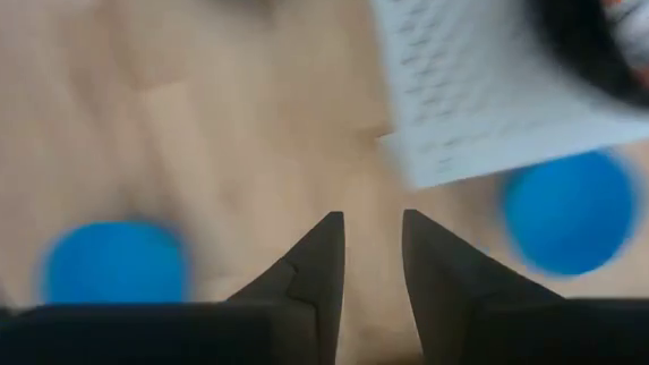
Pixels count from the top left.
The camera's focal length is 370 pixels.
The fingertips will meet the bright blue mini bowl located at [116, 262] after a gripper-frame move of twenty-three centimetres to the left, sixteen centimetres down and twenty centimetres forward.
